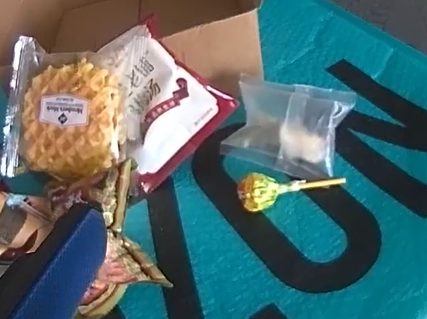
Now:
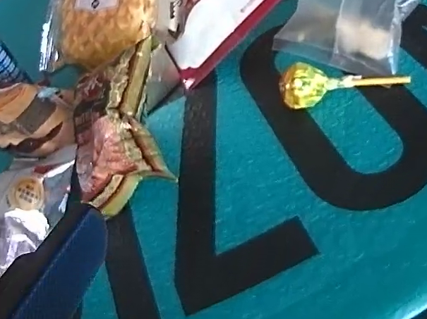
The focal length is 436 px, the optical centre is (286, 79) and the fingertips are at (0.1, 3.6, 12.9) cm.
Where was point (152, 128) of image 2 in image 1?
[132, 237]
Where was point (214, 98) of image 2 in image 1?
[174, 200]
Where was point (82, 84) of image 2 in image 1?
[60, 197]
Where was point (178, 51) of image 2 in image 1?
[138, 159]
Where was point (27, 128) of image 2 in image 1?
[5, 238]
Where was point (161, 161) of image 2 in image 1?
[157, 271]
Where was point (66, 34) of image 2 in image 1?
[32, 145]
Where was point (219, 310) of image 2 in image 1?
out of view
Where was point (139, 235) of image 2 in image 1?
out of view
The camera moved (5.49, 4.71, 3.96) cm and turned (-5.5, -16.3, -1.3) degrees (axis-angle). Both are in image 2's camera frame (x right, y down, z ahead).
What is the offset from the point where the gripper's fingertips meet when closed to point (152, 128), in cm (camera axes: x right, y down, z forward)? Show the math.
Match in image 1: (132, 237)
Lens distortion: too large to triangulate
Estimated depth ≈ 28.4 cm
Right of the camera ≈ -9.1 cm
Down from the camera ≈ 3.3 cm
From the fingertips = (right, down, depth) − fingertips = (-9.1, 3.3, 28.4) − (0.1, 3.6, 12.9) = (-9.2, -0.3, 15.5) cm
Would the fingertips close on that exact spot? no
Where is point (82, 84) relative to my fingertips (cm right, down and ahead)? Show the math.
Match in image 1: (60, 197)
Lens distortion: too large to triangulate
Estimated depth ≈ 25.6 cm
Right of the camera ≈ -13.0 cm
Down from the camera ≈ 0.3 cm
From the fingertips = (right, down, depth) − fingertips = (-13.0, 0.3, 25.6) − (0.1, 3.6, 12.9) = (-13.1, -3.3, 12.7) cm
Would the fingertips close on that exact spot? no
